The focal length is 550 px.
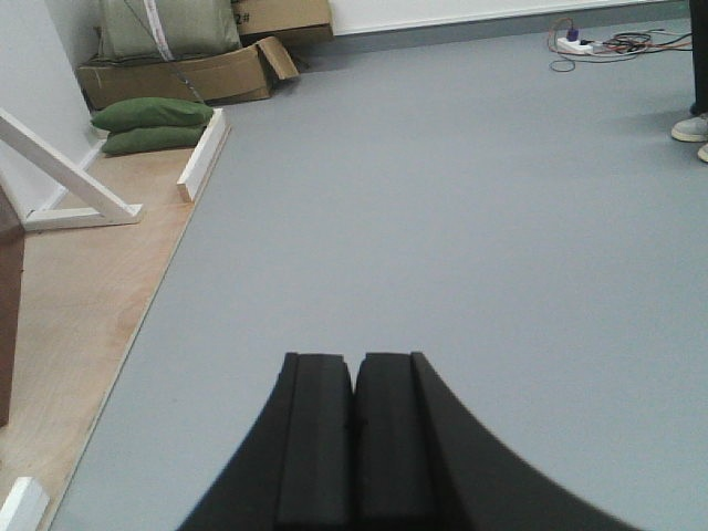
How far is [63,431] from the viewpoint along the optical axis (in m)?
1.222

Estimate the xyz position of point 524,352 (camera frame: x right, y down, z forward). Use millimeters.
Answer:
(397, 243, 1266)

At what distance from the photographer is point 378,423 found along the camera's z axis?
117 millimetres

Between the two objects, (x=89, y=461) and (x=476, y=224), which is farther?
(x=476, y=224)

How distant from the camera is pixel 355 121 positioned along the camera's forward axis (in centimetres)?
242.3

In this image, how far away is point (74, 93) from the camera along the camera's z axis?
90.05 inches

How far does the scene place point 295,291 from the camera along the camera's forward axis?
5.043ft

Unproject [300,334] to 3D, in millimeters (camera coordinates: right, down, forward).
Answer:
(-134, 224, 1398)

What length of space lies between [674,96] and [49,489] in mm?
2471

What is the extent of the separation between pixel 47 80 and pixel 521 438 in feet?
6.824

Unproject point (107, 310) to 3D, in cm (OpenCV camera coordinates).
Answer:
(-68.6, 17.7, 154.1)

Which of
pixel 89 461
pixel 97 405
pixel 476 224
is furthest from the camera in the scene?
pixel 476 224

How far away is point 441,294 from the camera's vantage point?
1456 mm

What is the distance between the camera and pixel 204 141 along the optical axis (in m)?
2.194

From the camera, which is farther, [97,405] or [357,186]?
[357,186]

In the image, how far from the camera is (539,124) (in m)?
2.173

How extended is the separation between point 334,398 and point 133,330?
1476mm

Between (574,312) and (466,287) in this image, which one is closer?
(574,312)

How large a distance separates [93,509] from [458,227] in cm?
118.9

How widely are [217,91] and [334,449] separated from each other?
2.787m

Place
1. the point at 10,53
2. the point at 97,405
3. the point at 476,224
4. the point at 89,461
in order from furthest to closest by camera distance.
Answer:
the point at 10,53 → the point at 476,224 → the point at 97,405 → the point at 89,461

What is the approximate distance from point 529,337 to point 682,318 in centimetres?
35.6

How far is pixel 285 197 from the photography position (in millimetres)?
1957
